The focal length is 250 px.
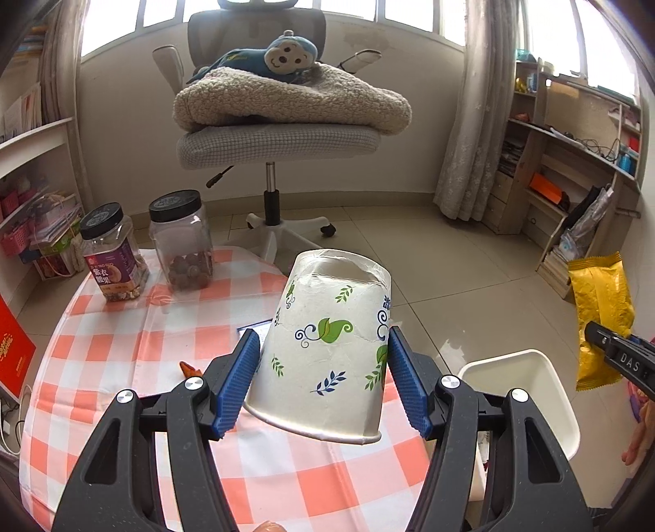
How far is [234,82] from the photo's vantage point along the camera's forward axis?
36.2cm

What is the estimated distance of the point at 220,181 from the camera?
1143mm

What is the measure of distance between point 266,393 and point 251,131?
0.461 m

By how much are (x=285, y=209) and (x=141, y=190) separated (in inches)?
31.39

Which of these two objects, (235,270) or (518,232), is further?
(518,232)

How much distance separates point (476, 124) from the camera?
36.07 inches

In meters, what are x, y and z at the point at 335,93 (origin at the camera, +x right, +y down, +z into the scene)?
(0.028, -0.366, 0.428)

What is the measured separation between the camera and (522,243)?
1.215m

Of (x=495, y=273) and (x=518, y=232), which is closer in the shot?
(x=495, y=273)

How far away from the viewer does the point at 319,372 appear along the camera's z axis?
0.089m

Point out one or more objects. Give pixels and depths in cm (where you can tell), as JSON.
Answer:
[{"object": "checked tablecloth", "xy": [123, 348], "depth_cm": 29.2}, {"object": "office chair", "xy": [278, 139], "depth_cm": 41.8}, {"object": "white paper cup", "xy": [328, 348], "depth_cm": 9.2}, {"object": "bin", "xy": [545, 377]}, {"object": "golden bag", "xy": [602, 319]}]

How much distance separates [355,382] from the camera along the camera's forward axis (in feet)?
0.288

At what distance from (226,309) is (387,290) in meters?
0.328

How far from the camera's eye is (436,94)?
104.7 centimetres

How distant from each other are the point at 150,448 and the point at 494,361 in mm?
420

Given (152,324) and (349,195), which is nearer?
(152,324)

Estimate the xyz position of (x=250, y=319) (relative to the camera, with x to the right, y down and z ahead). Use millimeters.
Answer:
(-109, 74, 368)

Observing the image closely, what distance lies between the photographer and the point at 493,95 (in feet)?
2.644
